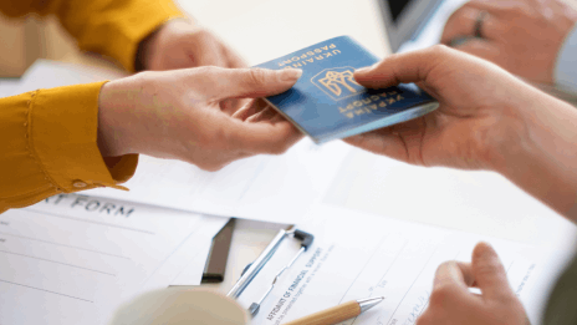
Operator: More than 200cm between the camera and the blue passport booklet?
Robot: No.
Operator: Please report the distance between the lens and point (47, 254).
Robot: 75cm.
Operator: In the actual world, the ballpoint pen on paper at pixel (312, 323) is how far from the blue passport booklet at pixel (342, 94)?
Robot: 16cm.
